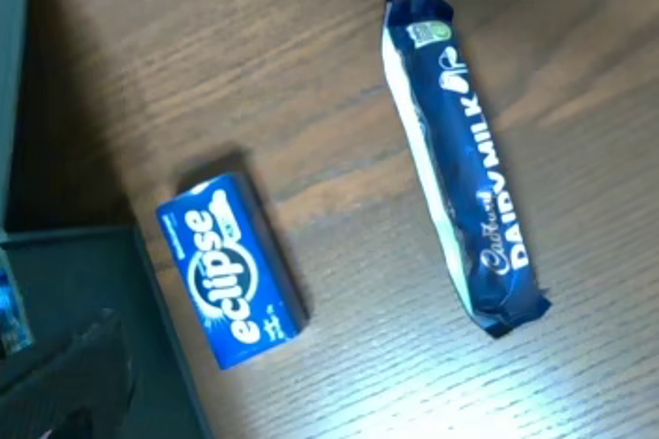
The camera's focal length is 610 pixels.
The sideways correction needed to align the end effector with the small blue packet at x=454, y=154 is 0.6 inches to the right.
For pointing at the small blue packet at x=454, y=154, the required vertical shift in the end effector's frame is down.
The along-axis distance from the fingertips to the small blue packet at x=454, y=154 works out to 6.0 inches.
